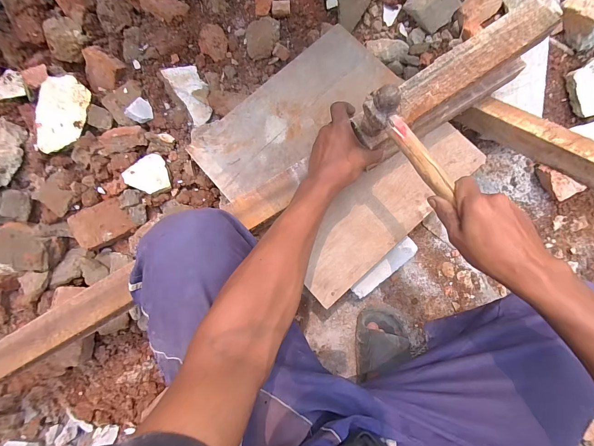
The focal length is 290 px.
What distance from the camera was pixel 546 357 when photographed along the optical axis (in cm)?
34.1

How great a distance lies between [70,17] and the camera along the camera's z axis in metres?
0.630

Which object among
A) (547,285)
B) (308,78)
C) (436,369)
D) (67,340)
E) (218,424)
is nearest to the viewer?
(218,424)

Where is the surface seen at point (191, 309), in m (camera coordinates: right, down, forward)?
(-0.110, 0.091, 0.306)

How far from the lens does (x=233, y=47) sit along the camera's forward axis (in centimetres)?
65.5

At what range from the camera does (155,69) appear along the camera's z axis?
0.633 m

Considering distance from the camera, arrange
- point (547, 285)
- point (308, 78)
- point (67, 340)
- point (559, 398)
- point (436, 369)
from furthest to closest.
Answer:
point (308, 78)
point (67, 340)
point (436, 369)
point (559, 398)
point (547, 285)

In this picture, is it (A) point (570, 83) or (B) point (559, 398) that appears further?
(A) point (570, 83)

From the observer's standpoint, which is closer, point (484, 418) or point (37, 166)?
point (484, 418)

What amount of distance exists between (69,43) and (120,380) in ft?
2.442

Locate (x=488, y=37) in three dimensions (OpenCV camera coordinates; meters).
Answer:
(0.285, -0.275, 0.411)

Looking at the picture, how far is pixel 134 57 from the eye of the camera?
2.095 ft

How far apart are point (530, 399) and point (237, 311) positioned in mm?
381

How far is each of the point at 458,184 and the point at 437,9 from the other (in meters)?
0.483

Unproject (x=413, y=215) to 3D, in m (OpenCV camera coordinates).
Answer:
(0.212, -0.014, 0.508)

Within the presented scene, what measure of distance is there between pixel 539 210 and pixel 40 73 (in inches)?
43.67

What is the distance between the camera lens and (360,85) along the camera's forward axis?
550 mm

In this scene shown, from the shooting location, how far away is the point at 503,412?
0.359m

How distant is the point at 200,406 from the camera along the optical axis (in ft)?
0.637

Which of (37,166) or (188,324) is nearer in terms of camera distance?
(188,324)

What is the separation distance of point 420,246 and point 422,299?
0.124m

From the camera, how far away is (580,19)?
52.6 cm

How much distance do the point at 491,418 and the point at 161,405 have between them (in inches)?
15.85
